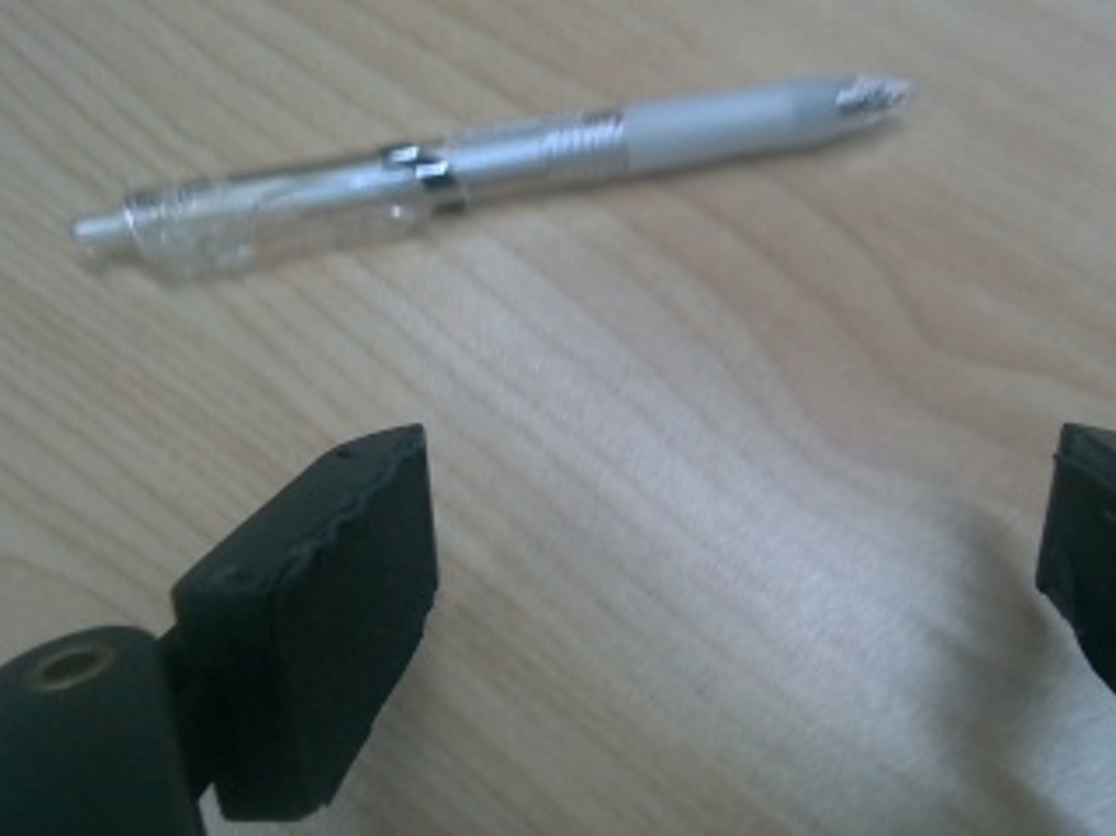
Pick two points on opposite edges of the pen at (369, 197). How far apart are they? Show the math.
Actual span: about 14.8 cm
Edge pixels: (80, 249), (900, 103)
Span in the image = sqrt((900 - 80)^2 + (249 - 103)^2) = 833 px
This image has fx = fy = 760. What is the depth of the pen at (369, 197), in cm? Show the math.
Distance = focal length * actual span / span in the image = 760 * 14.8 / 833 = 13.5 cm
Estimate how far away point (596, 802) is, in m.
0.10
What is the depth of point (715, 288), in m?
0.13
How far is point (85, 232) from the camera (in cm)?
12.9
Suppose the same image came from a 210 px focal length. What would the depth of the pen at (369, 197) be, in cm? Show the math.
Distance = focal length * actual span / span in the image = 210 * 14.8 / 833 = 3.7 cm
